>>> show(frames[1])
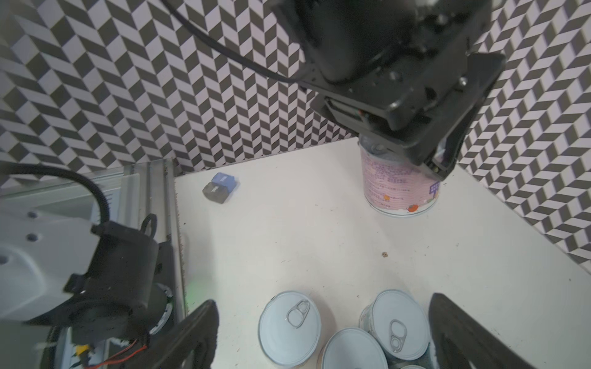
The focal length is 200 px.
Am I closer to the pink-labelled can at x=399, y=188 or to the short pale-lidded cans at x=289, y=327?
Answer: Looking at the pink-labelled can at x=399, y=188 and the short pale-lidded cans at x=289, y=327, the one closer to the robot's fingers is the pink-labelled can.
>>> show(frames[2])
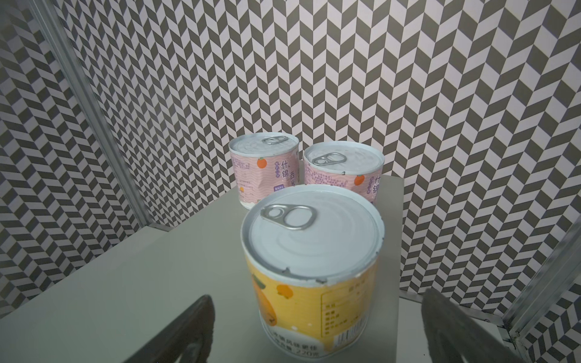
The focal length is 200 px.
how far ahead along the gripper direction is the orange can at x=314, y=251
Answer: Measured along the approach axis, the fingertips are short of the orange can at x=314, y=251 by 8mm.
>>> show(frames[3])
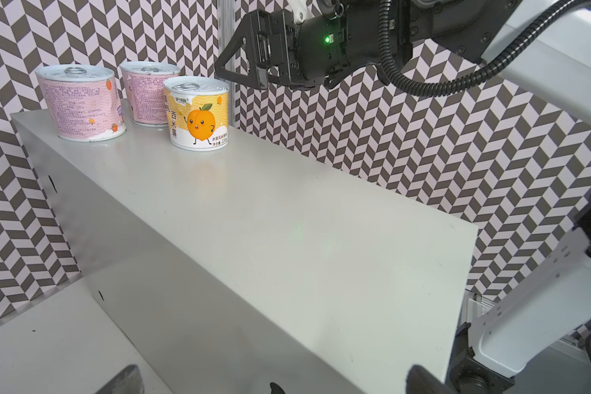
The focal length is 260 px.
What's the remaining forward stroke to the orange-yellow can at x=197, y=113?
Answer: In the gripper's forward direction, the gap from the tips to the orange-yellow can at x=197, y=113 measures 263mm.
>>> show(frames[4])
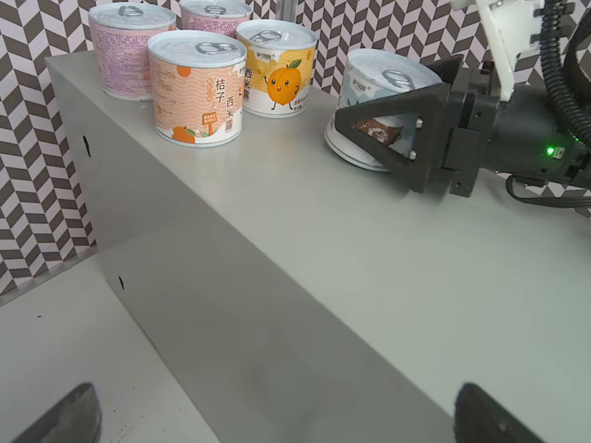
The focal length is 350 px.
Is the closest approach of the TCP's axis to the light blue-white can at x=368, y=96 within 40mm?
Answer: no
